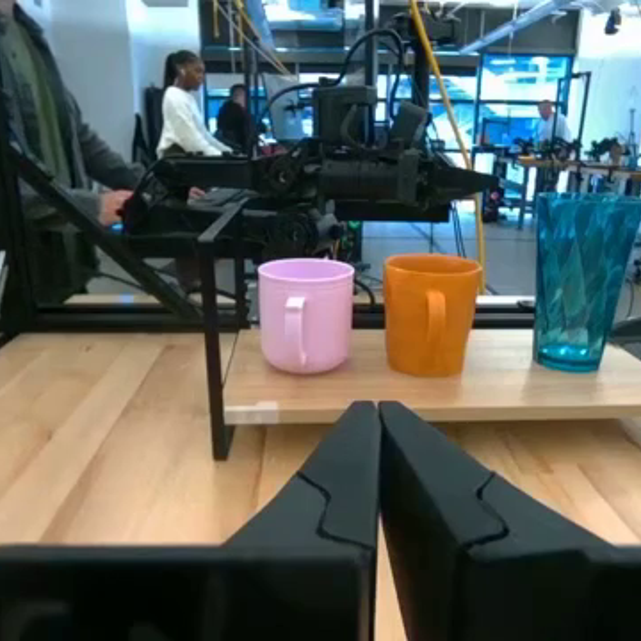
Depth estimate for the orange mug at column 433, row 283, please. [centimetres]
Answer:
48.7 cm.
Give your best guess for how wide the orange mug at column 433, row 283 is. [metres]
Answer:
0.077 m.
